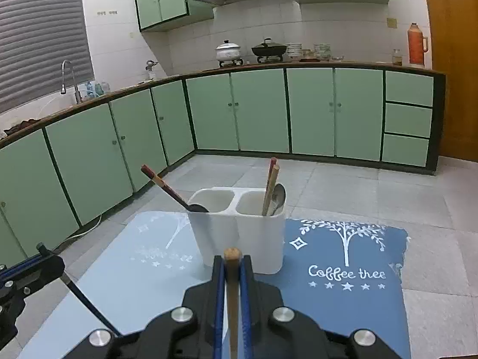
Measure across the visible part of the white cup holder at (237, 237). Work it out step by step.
Physical size ≈ 14.4 cm
Edge pixels: (192, 230), (284, 230)
Apparent size = 284 − 192 = 92 px
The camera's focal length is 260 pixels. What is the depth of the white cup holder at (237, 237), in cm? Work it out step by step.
Depth = focal length × physical size / apparent size = 260 × 14.4 / 92 = 40.7 cm
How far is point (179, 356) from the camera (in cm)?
6.3
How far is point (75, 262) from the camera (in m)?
1.302
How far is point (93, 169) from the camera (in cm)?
153.5
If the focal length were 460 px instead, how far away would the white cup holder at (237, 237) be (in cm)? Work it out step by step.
Depth = focal length × physical size / apparent size = 460 × 14.4 / 92 = 72.0 cm
